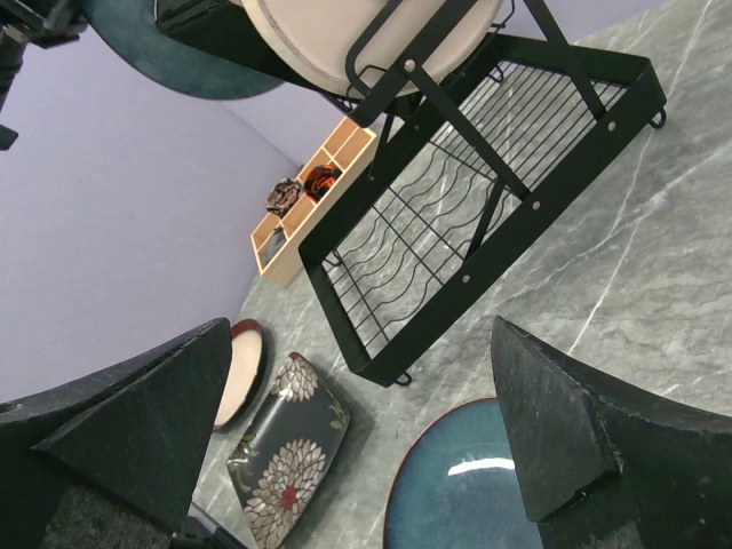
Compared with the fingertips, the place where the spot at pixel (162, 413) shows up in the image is lower.
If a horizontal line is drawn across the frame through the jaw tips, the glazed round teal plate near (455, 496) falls below it.
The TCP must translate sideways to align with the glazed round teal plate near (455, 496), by 0.075 m to the right.
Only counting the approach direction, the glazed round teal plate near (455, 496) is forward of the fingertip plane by 0.017 m.
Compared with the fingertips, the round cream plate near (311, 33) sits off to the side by 0.039 m to the left.
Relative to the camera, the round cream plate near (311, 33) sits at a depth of 0.299 m.
